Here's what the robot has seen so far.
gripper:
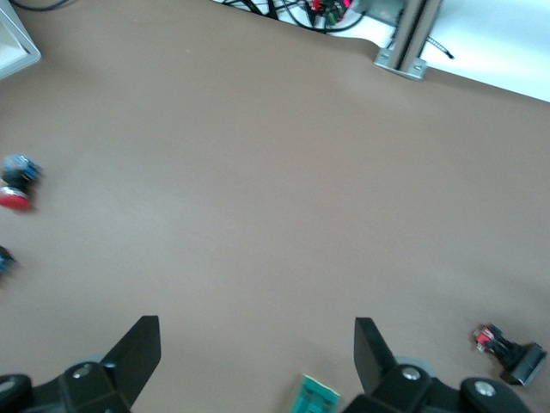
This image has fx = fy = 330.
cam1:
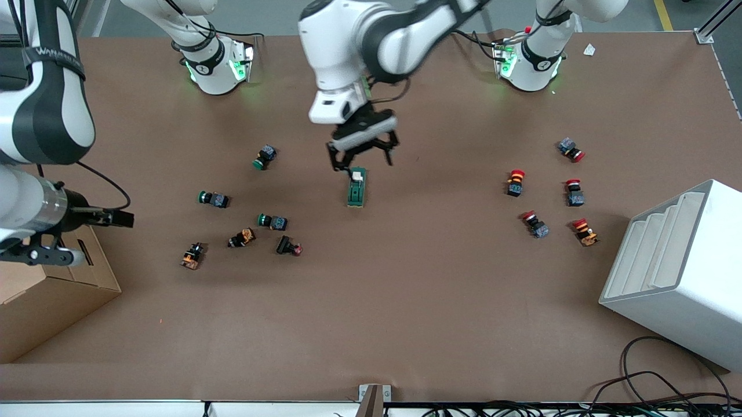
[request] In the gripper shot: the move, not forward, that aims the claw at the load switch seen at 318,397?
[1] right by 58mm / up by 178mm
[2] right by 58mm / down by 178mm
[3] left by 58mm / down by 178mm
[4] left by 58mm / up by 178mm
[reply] 2
